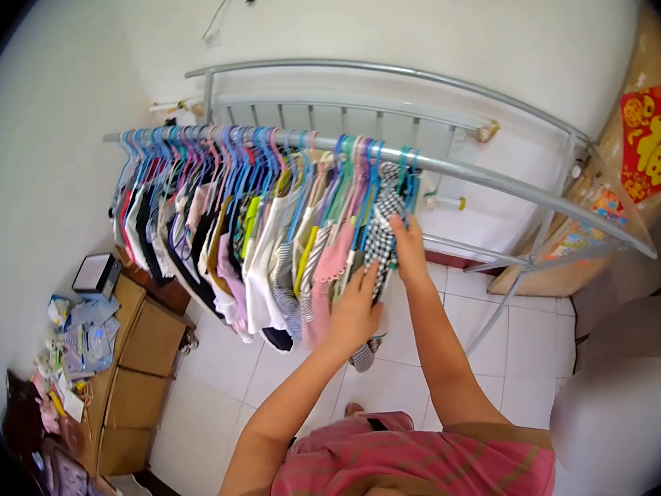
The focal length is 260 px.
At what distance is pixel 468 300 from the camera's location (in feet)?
4.53

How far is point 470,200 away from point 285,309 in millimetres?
1160

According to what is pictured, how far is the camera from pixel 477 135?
0.79 meters

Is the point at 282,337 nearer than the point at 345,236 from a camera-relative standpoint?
No

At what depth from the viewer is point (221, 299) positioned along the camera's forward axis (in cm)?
60.7

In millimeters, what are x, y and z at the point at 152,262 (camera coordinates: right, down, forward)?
(-521, 43, 610)

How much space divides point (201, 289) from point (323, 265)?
427mm

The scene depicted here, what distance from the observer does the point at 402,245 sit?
1.393 ft

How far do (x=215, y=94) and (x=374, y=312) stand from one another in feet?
3.85

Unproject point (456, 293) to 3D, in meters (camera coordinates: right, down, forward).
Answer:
(0.792, 0.288, 1.454)

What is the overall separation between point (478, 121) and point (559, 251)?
830mm

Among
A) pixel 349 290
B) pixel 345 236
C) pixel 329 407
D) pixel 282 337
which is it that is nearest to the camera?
pixel 349 290

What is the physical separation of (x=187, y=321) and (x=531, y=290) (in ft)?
7.12

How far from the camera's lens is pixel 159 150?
0.55m

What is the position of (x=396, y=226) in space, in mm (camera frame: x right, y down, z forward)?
(116, -37, 436)

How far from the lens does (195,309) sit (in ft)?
4.96

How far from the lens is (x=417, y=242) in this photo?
1.390 feet

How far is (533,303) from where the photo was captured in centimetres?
133.6

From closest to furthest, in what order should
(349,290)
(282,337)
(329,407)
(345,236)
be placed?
(349,290), (345,236), (282,337), (329,407)

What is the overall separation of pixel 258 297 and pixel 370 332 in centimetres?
24.3

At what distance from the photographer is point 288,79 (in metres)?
0.85
